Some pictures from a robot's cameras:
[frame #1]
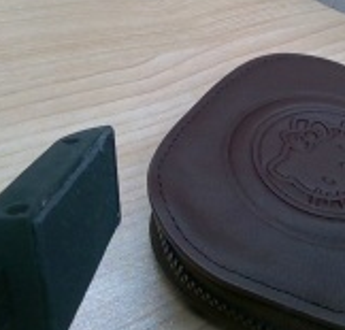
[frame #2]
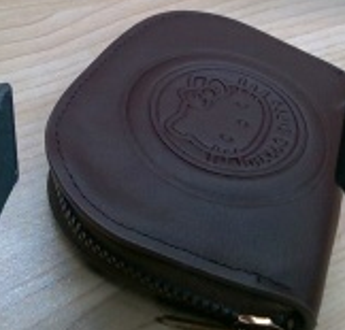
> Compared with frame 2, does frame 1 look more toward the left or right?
left
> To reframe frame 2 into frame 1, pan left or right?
left
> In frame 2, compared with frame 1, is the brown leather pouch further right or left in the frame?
left
